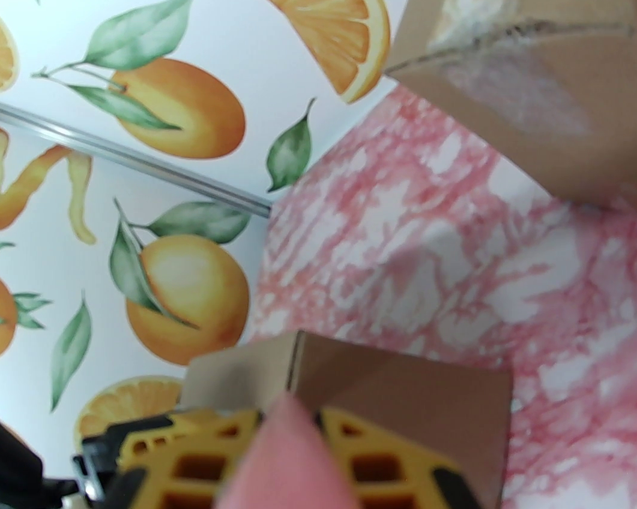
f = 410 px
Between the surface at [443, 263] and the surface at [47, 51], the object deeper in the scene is the surface at [47, 51].
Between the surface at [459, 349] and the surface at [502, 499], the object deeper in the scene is the surface at [459, 349].
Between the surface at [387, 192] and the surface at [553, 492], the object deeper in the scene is the surface at [387, 192].
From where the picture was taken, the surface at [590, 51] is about 7.9 centimetres away.
